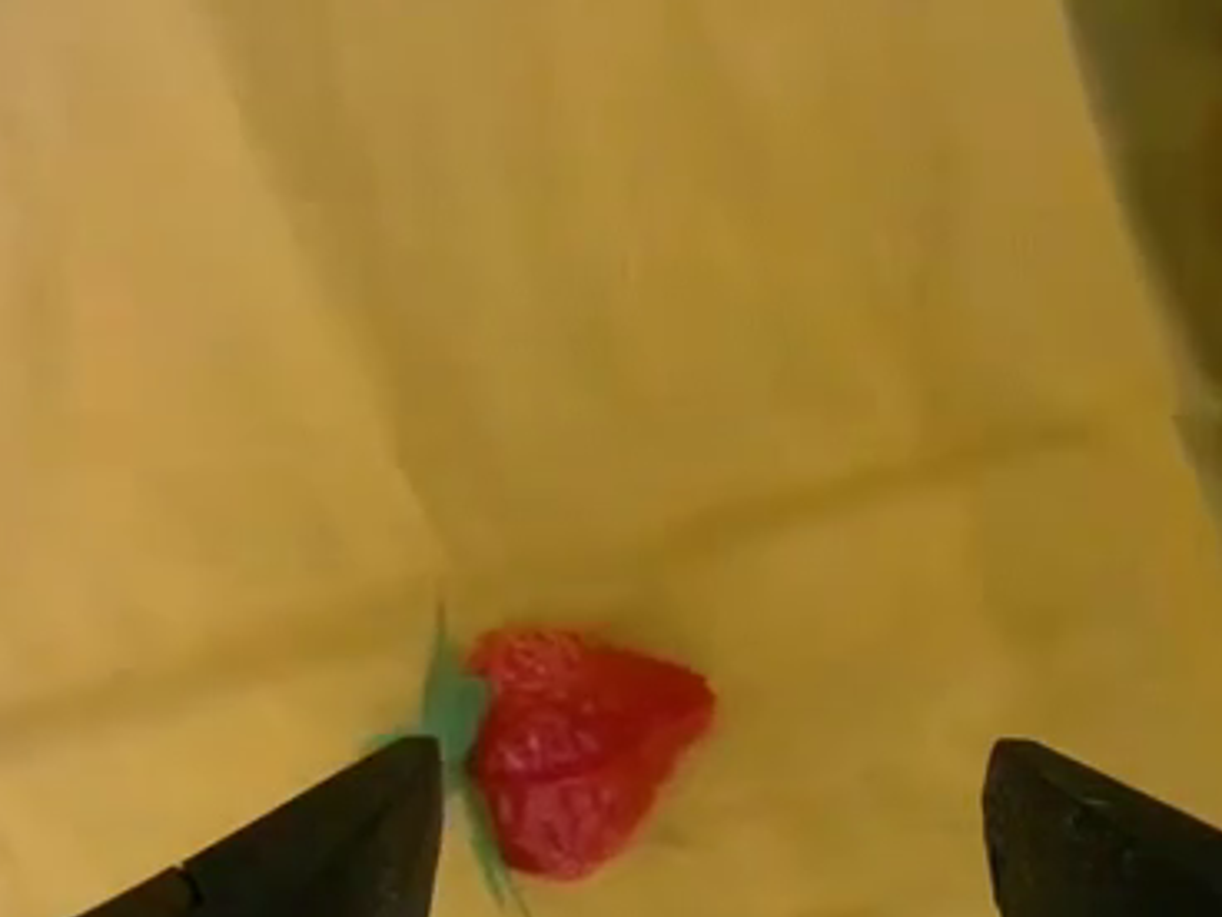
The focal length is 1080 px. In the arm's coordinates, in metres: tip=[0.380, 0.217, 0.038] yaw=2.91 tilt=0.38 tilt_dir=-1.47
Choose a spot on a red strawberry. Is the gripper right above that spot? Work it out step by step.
Red strawberry: pixel (599, 709)
Where the gripper would land: (733, 738)
Error right in the image ≈ -0.017 m
Error up in the image ≈ 0.005 m
Image right, in the arm's axes = (cos(yaw), sin(yaw)) = (cos(2.91), sin(2.91)) = (-0.973, 0.230)
Image up, in the arm's axes = (-sin(yaw), cos(yaw)) = (-0.230, -0.973)
Move = error right × image right + error up × image up = -0.017 × (-0.973, 0.230) + 0.005 × (-0.230, -0.973) = (0.015, -0.009) m
New position = tip + move = (0.380, 0.217) + (0.015, -0.009) = (0.395, 0.208) m
Distance to move = √(0.015² + (-0.009)²) = 0.017 m
Lined up (within 0.02 m)? 0.017 < 0.02, so yes
